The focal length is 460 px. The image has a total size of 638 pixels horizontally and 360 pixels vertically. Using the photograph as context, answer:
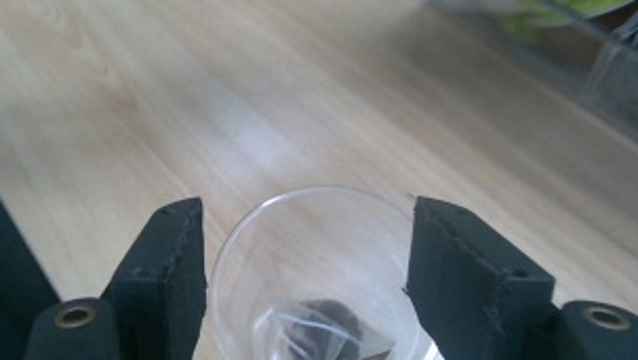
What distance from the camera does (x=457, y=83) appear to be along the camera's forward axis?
0.304m

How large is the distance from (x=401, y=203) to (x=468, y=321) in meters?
0.178

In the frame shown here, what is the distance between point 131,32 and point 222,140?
126mm

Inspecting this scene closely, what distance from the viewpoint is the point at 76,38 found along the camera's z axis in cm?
32.7

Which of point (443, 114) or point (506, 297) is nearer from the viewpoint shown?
point (506, 297)

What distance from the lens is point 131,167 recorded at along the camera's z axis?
0.268m

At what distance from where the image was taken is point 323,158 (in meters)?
0.273

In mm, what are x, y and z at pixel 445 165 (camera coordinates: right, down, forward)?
(71, -8, 271)

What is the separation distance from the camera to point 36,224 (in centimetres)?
24.7

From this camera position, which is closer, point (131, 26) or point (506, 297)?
point (506, 297)

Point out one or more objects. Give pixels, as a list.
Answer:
- clear glass cup [319,302]
- tea bag [329,346]

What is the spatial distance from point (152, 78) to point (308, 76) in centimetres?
10.6

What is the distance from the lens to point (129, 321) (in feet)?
0.222

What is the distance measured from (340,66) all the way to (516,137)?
4.61 inches

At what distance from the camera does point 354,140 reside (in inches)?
11.01

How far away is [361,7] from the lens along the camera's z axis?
34.2 cm

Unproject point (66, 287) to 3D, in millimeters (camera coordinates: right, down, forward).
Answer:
(-135, 57, 228)

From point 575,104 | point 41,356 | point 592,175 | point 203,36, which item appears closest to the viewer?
point 41,356
